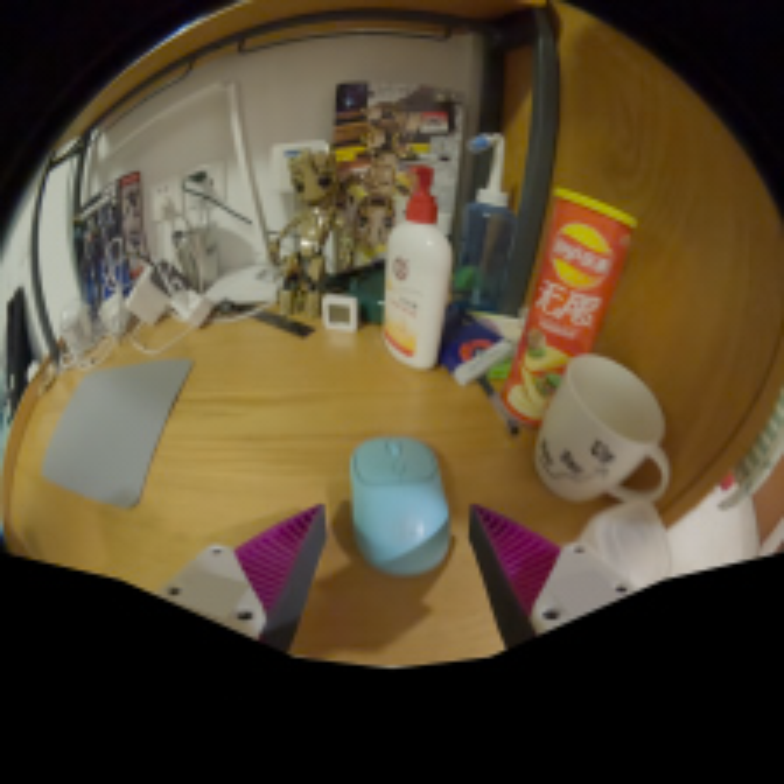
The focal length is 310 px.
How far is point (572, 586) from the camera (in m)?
0.071
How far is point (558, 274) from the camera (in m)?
0.188
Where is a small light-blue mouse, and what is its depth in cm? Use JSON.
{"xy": [400, 512], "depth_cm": 17.4}
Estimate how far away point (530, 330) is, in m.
0.234
